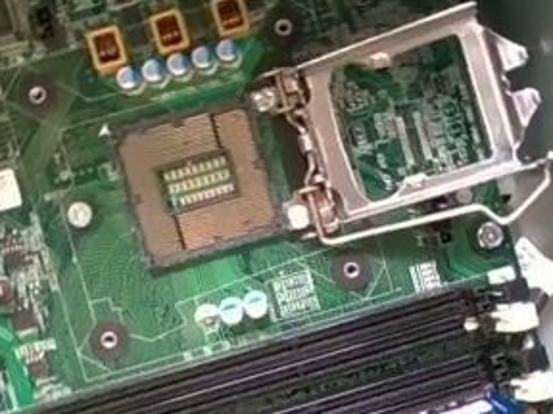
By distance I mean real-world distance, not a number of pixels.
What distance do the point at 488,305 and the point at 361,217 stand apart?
4.5cm

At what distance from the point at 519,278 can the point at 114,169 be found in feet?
0.39

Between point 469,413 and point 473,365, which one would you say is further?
point 473,365

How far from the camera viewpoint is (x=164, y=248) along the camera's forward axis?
22.1 centimetres

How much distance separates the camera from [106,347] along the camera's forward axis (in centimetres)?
22.2

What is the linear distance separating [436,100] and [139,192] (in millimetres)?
92

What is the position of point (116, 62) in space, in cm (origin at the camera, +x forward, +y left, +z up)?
(21.8, 4.5, 4.1)

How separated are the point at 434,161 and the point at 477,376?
0.07 meters

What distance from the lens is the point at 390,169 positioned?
0.23m

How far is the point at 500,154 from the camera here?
206 mm

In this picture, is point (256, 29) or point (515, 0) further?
point (256, 29)

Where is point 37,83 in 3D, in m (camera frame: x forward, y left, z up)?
(0.224, 0.070, 0.036)

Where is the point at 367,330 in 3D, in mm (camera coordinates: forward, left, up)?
(221, -27, -36)

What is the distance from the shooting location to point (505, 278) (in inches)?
8.97

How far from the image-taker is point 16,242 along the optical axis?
0.22 metres

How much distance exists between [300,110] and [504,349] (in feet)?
0.30

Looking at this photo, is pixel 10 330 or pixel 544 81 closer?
pixel 544 81

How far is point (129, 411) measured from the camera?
0.22 meters

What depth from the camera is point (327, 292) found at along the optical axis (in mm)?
226

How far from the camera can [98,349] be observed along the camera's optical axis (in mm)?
221

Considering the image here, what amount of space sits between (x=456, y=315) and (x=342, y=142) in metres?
0.06
